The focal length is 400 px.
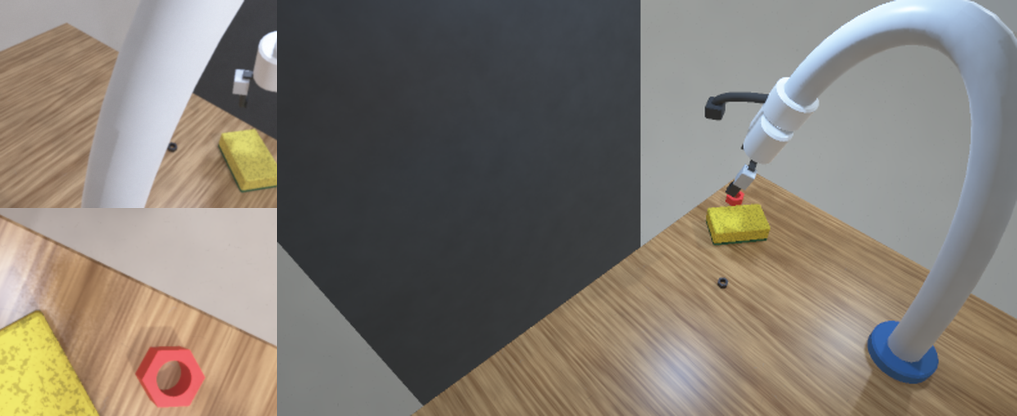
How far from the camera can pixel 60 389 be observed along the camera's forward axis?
195mm

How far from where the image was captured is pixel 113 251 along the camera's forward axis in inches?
44.24

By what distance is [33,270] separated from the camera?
22.3 centimetres

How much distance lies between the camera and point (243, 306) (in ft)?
4.037

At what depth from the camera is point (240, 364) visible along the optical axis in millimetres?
257

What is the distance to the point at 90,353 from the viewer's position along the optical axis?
233 mm

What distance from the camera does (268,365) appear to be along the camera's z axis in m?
0.262

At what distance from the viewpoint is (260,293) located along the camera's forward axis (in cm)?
124.2
